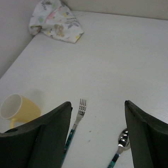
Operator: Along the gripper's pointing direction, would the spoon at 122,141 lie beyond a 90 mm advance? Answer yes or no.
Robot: no
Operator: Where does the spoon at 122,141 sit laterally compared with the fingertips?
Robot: right by 2.3 in
